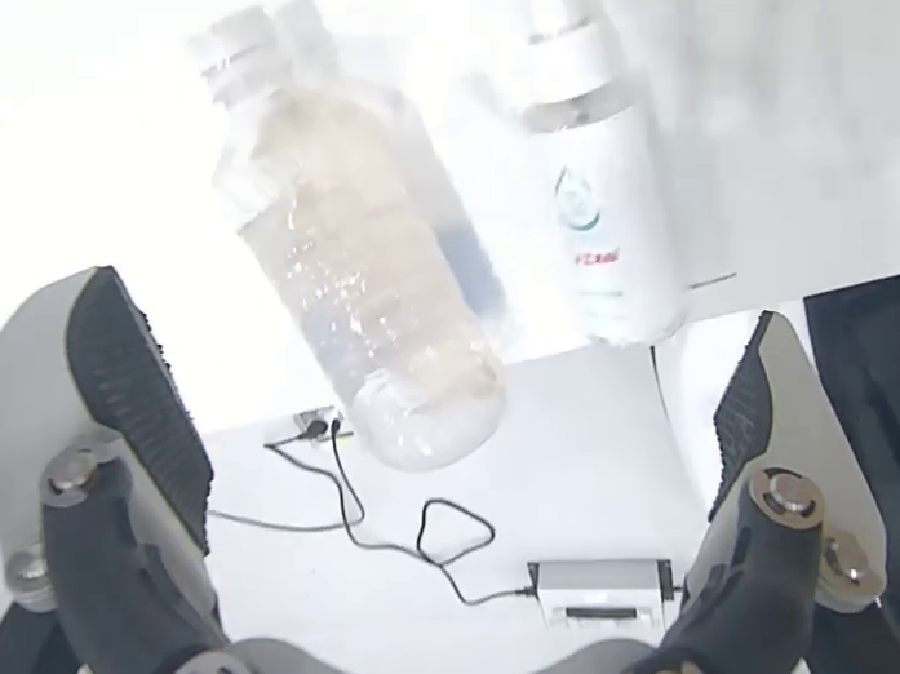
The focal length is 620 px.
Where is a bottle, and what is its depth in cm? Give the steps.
Location: (592, 133)
Opposite edges: (540, 158), (650, 125)
Size in the image = √((650 − 540)² + (158 − 125)²) = 115 px
True size ≈ 3.7 cm
Distance = focal length × true size ÷ size in the image = 620 × 3.7 ÷ 115 = 19.9 cm
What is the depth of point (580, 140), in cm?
19.6
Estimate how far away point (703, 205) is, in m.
0.24
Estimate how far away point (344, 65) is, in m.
0.23
